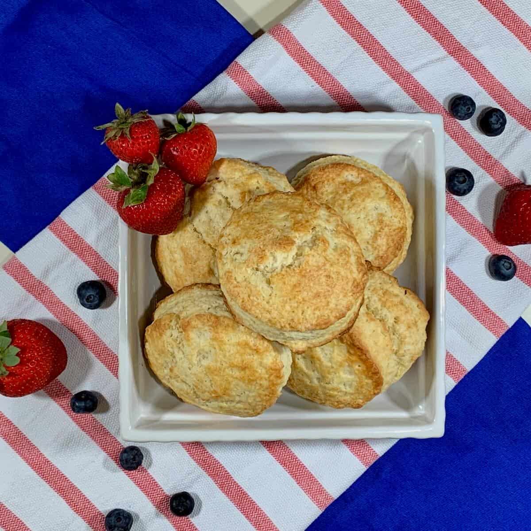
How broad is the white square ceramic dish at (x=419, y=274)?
239 millimeters wide.

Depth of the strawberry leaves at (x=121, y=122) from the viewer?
Depth: 528 millimeters.

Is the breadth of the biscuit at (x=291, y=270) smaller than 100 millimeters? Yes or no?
Yes

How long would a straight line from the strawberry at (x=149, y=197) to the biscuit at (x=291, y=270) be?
Roughly 89 millimeters.

